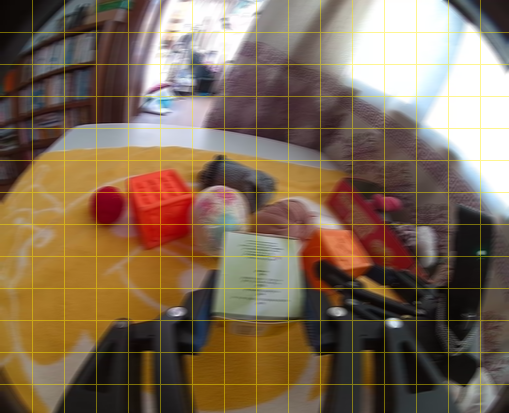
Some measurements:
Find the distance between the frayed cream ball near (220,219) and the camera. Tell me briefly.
From the lens, the frayed cream ball near (220,219) is about 150 millimetres away.
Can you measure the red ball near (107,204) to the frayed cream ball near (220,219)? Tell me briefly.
From the red ball near (107,204) to the frayed cream ball near (220,219) it is 119 millimetres.
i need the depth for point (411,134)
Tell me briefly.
Point (411,134) appears at a camera distance of 330 millimetres.
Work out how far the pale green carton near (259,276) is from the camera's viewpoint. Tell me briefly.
The pale green carton near (259,276) has a depth from the camera of 97 millimetres.
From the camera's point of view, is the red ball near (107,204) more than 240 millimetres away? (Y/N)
N
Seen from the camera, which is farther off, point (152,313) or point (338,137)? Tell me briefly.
Between point (152,313) and point (338,137), the more distant from the lens is point (338,137).
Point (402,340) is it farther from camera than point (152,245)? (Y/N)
N
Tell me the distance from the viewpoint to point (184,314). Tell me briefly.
Point (184,314) has a depth from the camera of 73 millimetres.
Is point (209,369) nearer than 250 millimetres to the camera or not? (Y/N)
Y
